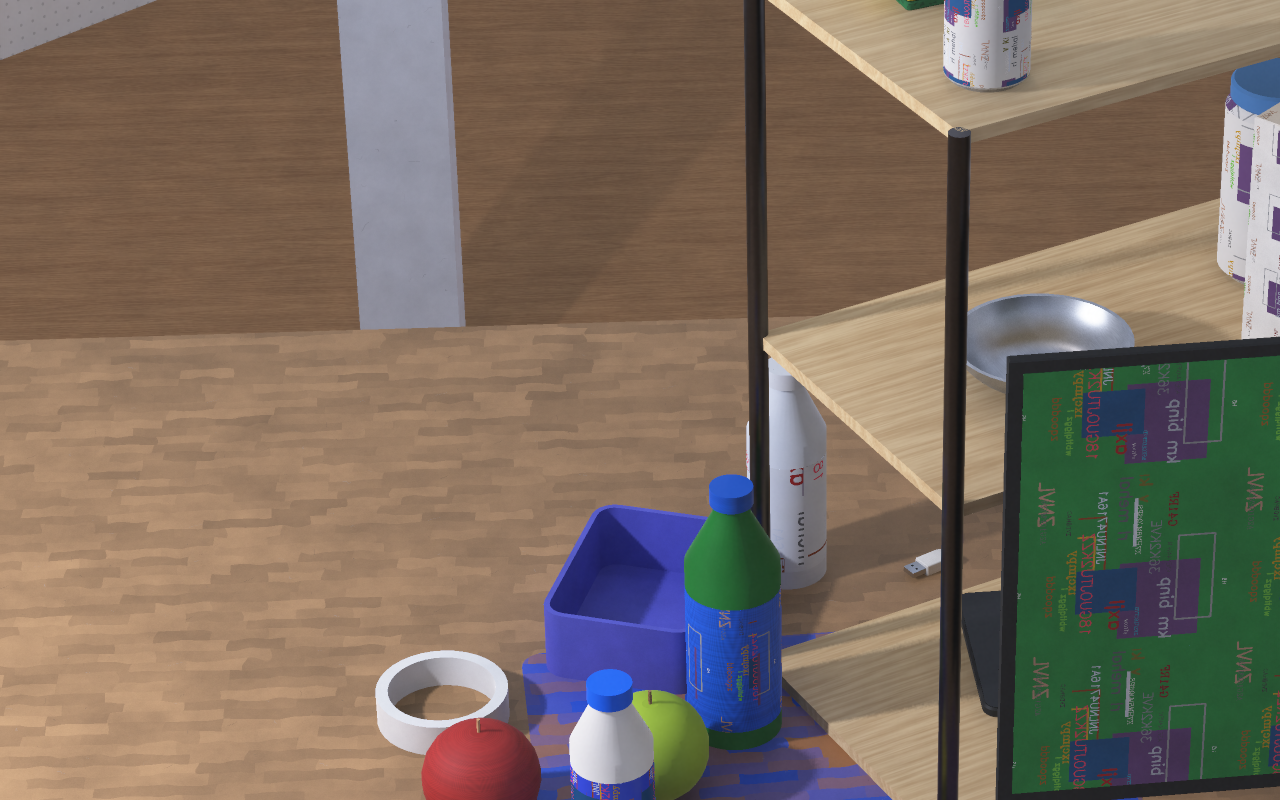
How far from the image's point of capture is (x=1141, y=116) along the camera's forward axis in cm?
492.8

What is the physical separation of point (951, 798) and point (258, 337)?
34.71 inches

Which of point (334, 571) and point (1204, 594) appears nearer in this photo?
point (1204, 594)

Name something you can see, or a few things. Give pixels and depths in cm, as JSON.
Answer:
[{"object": "bin", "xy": [623, 599], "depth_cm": 295.9}]

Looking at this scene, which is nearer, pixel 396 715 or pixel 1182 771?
pixel 1182 771

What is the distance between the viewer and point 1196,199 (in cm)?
474.4

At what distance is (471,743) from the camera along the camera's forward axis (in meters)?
2.694

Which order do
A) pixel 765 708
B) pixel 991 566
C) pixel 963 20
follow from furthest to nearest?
pixel 991 566 → pixel 765 708 → pixel 963 20

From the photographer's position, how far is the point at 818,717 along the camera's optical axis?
9.260 ft

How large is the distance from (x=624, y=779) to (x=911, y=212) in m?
2.188

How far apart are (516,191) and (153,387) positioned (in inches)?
63.01

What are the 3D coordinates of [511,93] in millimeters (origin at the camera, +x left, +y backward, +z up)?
(160, -5023, 381)

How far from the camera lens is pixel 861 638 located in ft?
9.506

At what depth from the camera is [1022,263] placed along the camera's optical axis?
2816 mm

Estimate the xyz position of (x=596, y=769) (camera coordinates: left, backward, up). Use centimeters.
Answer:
(2.8, -261.8, -24.0)

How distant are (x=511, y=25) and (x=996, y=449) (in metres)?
2.658

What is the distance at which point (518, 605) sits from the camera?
296.1 centimetres

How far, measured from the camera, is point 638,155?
15.991ft
